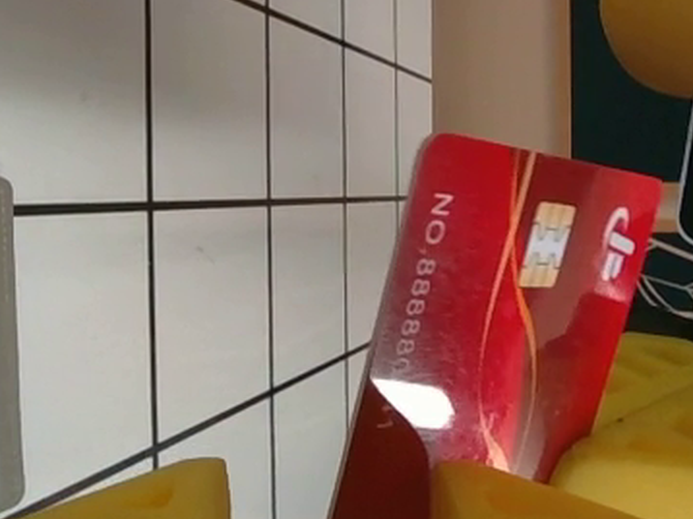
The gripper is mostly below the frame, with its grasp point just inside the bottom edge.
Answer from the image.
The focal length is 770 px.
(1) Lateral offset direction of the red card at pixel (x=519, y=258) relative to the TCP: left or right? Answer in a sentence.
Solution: The red card at pixel (x=519, y=258) lies to the gripper's right.
